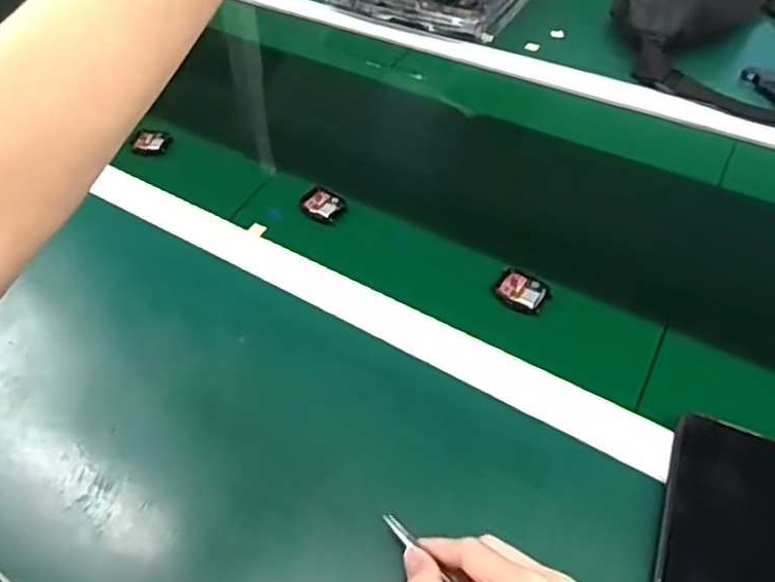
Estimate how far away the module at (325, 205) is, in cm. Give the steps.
Endpoints: (303, 195), (342, 215)
Physical size ≈ 4.5 cm
Apparent size = sqrt((342 - 303)^2 + (215 - 195)^2) = 44 px
Focal length ≈ 660 px
Depth = focal length * physical size / apparent size = 660 * 4.5 / 44 = 67.5 cm
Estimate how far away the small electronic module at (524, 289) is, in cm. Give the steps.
Endpoints: (496, 280), (544, 305)
Physical size ≈ 4.9 cm
Apparent size = sqrt((544 - 496)^2 + (305 - 280)^2) = 54 px
Depth = focal length * physical size / apparent size = 660 * 4.9 / 54 = 59.9 cm
